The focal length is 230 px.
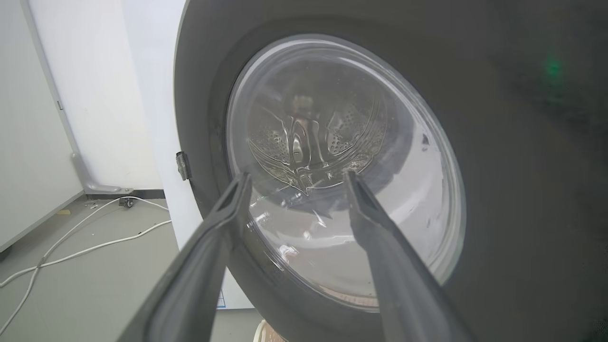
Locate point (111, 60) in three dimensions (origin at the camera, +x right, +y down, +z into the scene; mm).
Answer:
(-719, -395, 850)

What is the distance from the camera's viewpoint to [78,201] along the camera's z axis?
3.429ft

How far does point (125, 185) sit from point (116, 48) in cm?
58.9

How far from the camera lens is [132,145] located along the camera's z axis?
38.95 inches

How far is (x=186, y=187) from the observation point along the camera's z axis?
0.429 meters

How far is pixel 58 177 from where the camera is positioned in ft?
2.997

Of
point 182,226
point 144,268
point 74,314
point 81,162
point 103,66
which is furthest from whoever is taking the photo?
point 81,162

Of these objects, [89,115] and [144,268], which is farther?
[89,115]

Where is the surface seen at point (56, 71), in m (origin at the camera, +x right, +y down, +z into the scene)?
(-0.954, -0.363, 0.853)

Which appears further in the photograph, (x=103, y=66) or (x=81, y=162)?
(x=81, y=162)

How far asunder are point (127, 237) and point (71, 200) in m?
0.377

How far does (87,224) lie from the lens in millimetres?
928

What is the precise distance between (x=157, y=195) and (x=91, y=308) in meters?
0.561

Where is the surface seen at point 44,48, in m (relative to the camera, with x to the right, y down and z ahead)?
(-0.973, -0.443, 0.816)

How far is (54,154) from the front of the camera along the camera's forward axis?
0.899m

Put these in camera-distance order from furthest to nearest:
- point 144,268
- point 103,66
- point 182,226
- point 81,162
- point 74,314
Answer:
point 81,162, point 103,66, point 144,268, point 74,314, point 182,226

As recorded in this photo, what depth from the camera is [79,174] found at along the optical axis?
101.4cm

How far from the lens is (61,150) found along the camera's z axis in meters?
0.930

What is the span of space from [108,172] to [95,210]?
176mm

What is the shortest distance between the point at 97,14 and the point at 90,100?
327 mm

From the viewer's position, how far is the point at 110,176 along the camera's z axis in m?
1.045

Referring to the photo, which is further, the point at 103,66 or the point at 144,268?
the point at 103,66

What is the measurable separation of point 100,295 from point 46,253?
35.7cm
